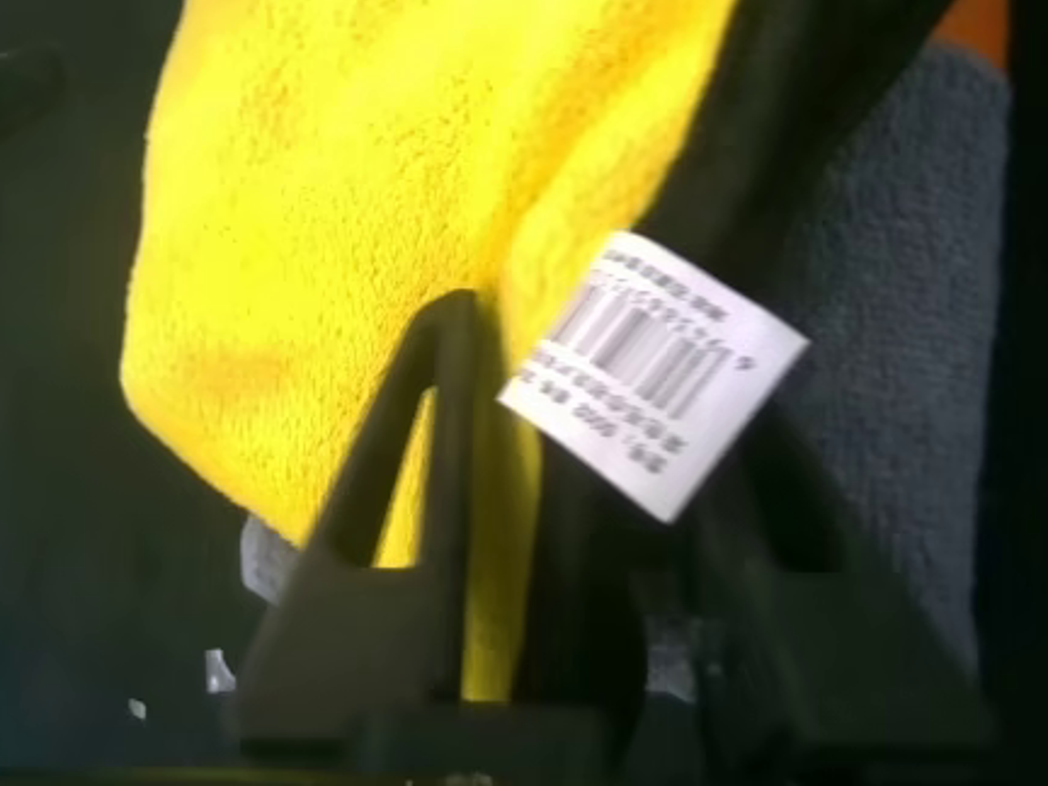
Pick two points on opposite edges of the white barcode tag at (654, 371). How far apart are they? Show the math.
Physical size ≈ 2.2 cm
Edges: (570, 308), (739, 435)
Size in pixels = √((739 - 570)² + (435 - 308)²) = 211 px
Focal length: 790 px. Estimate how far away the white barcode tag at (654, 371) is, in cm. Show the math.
Distance from the camera = focal length × physical size / size in pixels = 790 × 2.2 / 211 = 8.2 cm
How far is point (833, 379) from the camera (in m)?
0.117
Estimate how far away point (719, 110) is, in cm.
9.3
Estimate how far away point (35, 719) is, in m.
0.306
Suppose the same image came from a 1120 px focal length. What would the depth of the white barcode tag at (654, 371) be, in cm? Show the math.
Distance from the camera = focal length × physical size / size in pixels = 1120 × 2.2 / 211 = 11.7 cm
